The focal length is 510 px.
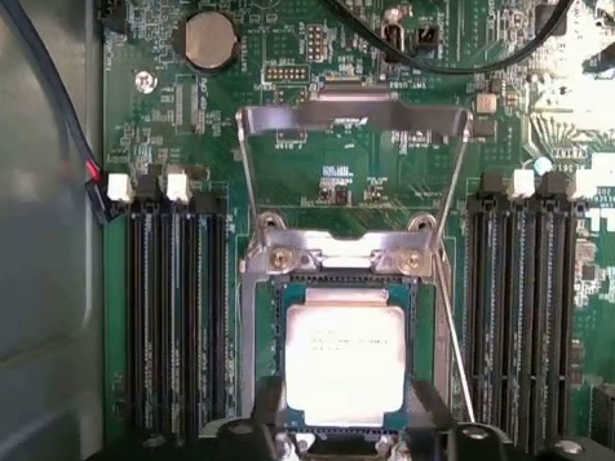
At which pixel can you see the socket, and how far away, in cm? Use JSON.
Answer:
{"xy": [260, 323], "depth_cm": 18.9}

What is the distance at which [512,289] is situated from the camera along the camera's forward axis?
18.4 centimetres

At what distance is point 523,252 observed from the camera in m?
0.183

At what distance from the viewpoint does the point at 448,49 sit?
187mm

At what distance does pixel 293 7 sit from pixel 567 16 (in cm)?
10.0

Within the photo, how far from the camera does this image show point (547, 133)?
7.32 inches

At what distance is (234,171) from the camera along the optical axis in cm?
19.1

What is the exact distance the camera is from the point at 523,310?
18.3 cm

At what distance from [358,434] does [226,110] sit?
5.10 inches

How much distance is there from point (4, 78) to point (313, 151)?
100 mm

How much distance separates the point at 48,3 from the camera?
0.161 metres

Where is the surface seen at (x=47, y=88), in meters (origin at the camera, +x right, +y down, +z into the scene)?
(-0.082, -0.045, 0.160)

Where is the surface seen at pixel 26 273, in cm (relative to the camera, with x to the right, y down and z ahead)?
(-8.3, 1.3, 14.9)

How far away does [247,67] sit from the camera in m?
0.191

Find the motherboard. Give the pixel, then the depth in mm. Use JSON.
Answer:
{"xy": [166, 131], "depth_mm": 193}

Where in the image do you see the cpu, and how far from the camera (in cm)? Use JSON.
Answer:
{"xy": [344, 357], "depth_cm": 18.1}

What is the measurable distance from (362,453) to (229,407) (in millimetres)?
53

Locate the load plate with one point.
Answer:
(354, 118)
